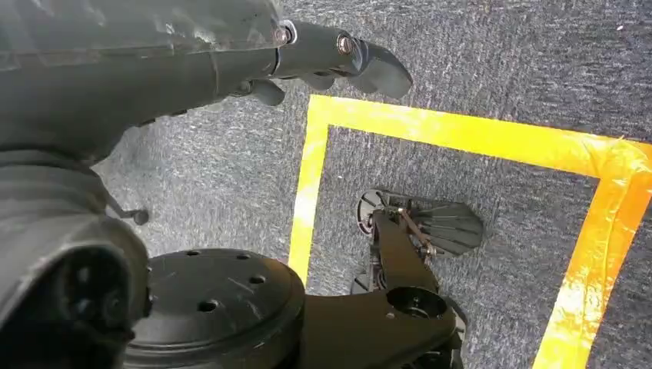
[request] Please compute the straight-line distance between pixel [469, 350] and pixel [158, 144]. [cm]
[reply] 107.1 centimetres
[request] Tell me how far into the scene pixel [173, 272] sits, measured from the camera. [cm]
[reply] 17.5 centimetres
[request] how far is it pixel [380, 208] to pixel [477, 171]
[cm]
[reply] 18.7 centimetres
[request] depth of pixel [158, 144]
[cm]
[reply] 110.0 centimetres
